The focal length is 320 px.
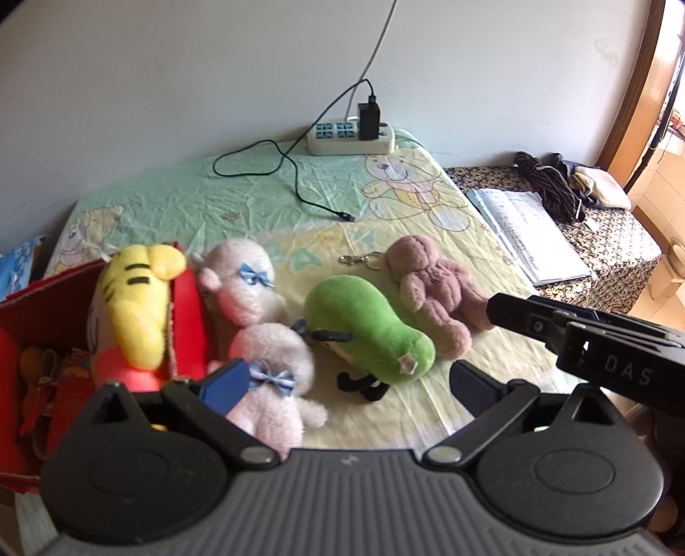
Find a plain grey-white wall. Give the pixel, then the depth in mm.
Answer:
(214,85), 468 mm

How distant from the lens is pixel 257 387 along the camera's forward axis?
23.6cm

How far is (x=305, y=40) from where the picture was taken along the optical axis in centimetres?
45.6

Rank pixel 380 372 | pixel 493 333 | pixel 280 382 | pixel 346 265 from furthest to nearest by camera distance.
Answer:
pixel 346 265 → pixel 493 333 → pixel 380 372 → pixel 280 382

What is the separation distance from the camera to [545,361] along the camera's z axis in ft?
1.081

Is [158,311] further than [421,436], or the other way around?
[421,436]

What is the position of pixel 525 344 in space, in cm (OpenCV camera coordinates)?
(21.0, 7.2, 34.4)

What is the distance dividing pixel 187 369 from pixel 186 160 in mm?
535

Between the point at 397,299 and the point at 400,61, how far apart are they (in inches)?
20.14

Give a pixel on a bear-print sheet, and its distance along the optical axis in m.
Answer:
(256, 201), 0.482 m

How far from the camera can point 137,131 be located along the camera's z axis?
0.468m

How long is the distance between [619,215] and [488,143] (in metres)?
0.556

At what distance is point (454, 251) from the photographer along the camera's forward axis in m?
0.433

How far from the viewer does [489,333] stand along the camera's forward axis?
0.353m

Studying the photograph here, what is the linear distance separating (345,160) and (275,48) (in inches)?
10.30

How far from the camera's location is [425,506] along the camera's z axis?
0.046 meters

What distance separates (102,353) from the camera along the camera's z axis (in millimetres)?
167

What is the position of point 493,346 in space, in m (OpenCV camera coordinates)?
(0.163, 0.071, 0.343)

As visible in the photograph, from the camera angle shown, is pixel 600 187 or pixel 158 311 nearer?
pixel 158 311
